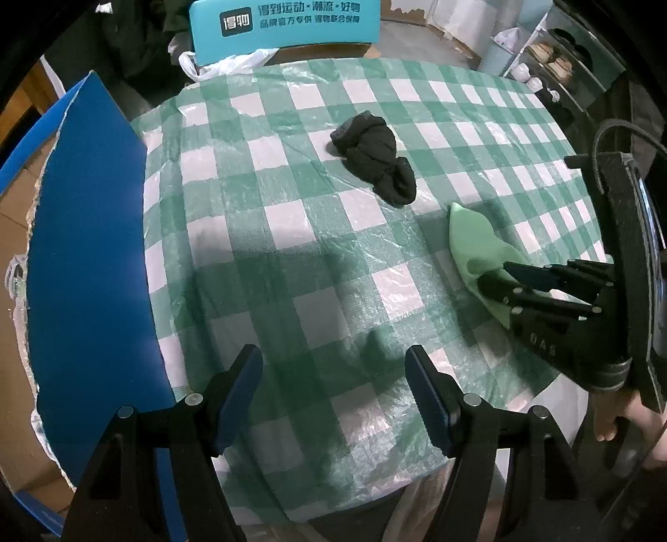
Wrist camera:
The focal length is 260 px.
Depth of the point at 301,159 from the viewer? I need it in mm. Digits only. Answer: 193
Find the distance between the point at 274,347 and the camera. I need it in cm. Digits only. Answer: 15.2
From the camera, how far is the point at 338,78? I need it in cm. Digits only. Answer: 21.2
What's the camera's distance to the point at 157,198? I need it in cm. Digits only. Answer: 16.2
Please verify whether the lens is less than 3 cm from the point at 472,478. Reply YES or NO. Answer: NO
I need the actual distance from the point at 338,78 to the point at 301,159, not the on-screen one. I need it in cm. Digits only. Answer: 12.3
